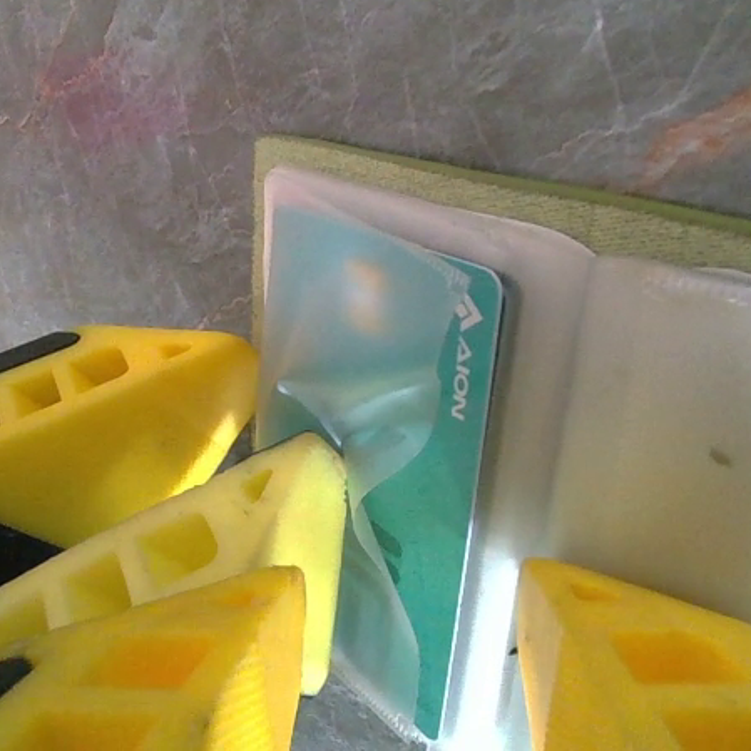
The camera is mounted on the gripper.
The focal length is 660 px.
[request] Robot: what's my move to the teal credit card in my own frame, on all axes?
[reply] Right 0.1 inches / up 0.1 inches / forward 0.6 inches.
